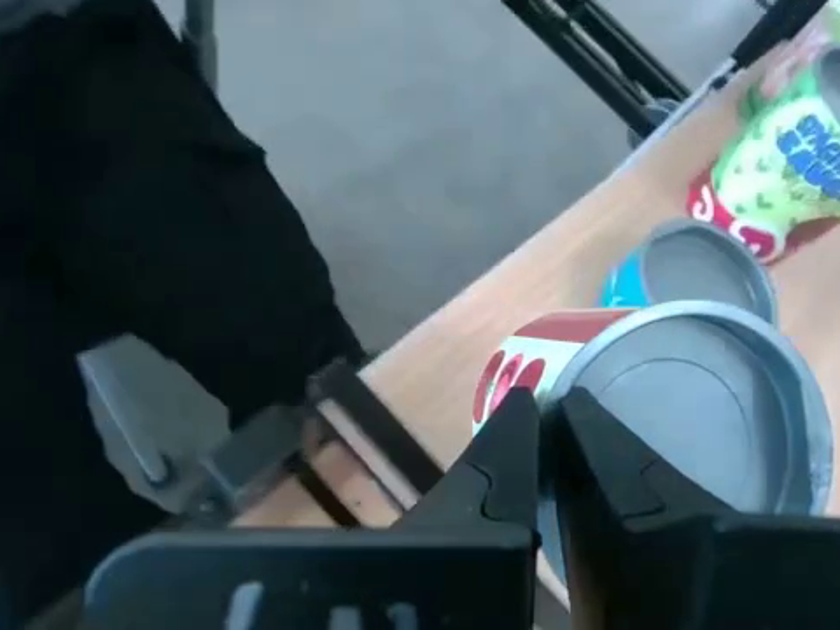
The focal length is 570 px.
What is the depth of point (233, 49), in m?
1.354
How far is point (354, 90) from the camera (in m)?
1.398
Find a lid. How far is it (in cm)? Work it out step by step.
Location: (700, 265)
Endpoints: (643, 257), (766, 276)
Size in pixels = sqrt((766 - 643)**2 + (276 - 257)**2) = 124 px
True size ~ 5.3 cm
Depth = focal length * true size / size in pixels = 570 * 5.3 / 124 = 24.4 cm
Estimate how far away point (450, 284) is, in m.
1.240
